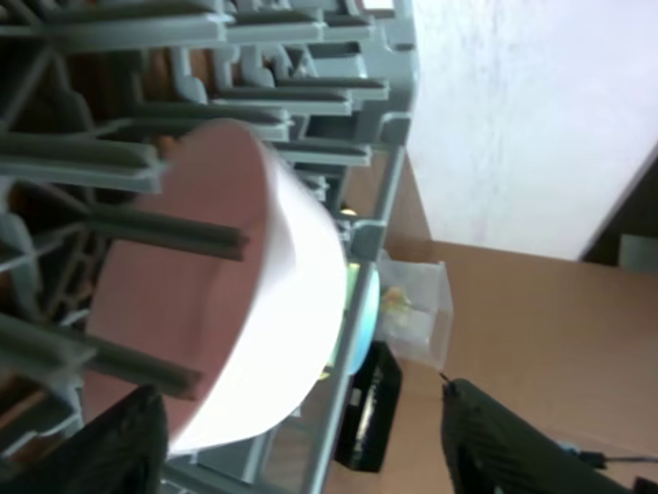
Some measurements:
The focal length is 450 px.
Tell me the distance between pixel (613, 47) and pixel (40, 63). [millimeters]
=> About 550 mm, straight-line.
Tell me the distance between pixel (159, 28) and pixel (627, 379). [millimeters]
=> About 1174 mm, straight-line.
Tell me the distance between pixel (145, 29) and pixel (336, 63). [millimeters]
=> About 228 mm, straight-line.
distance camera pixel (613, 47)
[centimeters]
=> 49.4 cm from the camera.
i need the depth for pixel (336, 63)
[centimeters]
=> Around 35.7 cm.
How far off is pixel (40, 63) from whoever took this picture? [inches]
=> Pixel (40, 63) sits about 6.1 in away.
